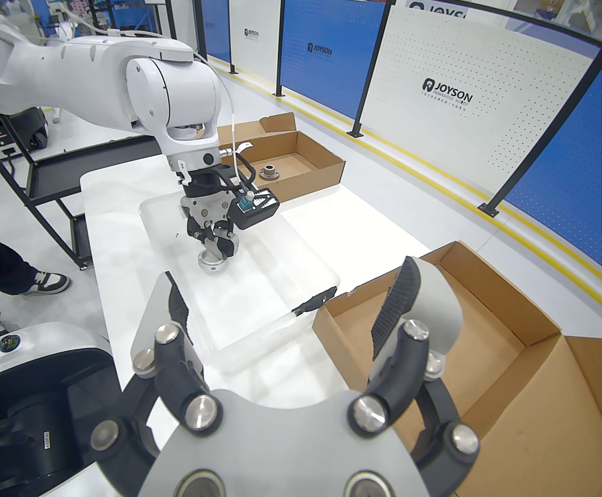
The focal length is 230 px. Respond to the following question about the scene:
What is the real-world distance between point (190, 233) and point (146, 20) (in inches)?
214.41

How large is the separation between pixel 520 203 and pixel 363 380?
2.10 metres

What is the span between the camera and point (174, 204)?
1.361 feet

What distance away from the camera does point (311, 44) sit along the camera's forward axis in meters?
2.15

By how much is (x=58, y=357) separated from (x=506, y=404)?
0.89 meters

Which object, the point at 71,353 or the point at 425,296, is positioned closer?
the point at 425,296

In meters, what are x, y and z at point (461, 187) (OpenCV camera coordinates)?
(1.427, -0.533, 1.863)

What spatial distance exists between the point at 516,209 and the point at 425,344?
2336 millimetres

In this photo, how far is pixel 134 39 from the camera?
222 millimetres

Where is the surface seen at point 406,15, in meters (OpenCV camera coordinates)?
(0.837, -1.760, 1.520)

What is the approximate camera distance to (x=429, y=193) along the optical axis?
1.88 meters

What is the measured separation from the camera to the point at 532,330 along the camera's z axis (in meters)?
0.34

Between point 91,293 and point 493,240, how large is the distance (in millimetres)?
2518

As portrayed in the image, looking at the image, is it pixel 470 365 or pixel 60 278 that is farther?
pixel 60 278

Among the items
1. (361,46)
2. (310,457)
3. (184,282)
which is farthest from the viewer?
(361,46)

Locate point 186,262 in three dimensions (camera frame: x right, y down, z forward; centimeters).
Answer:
(-19.7, 2.4, 41.1)

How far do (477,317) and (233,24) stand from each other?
13.818 feet

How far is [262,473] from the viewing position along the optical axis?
0.152ft

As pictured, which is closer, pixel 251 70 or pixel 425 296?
pixel 425 296

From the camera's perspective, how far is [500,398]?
0.878ft

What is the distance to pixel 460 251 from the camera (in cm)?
41.4

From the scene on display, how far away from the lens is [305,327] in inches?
13.86

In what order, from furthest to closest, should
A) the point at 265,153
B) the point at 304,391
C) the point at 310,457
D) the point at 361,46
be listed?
the point at 361,46
the point at 265,153
the point at 304,391
the point at 310,457
